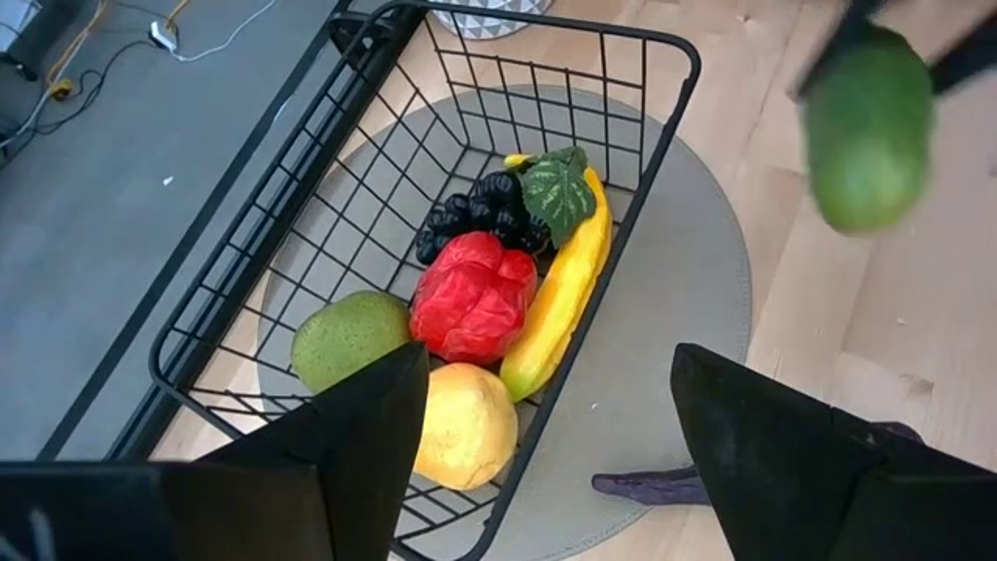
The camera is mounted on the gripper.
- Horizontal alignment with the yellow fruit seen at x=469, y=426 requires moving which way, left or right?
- left
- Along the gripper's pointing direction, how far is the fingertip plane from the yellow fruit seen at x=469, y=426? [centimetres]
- around 12.5cm
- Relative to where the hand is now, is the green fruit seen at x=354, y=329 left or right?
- left
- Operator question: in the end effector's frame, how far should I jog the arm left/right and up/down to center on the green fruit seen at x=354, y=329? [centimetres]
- left by 10.3cm, down by 7.8cm
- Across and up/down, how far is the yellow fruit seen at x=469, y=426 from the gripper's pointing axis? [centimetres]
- left by 2.8cm, down by 10.3cm
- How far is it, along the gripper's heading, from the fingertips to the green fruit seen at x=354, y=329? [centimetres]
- around 18.9cm
